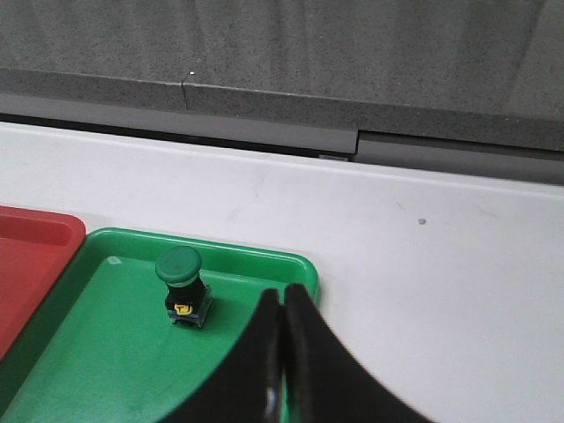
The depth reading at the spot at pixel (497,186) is fifty-four centimetres.
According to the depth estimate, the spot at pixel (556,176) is fifty-four centimetres from the camera.
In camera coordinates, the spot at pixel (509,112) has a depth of forty-nine centimetres.
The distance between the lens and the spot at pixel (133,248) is forty-six centimetres.
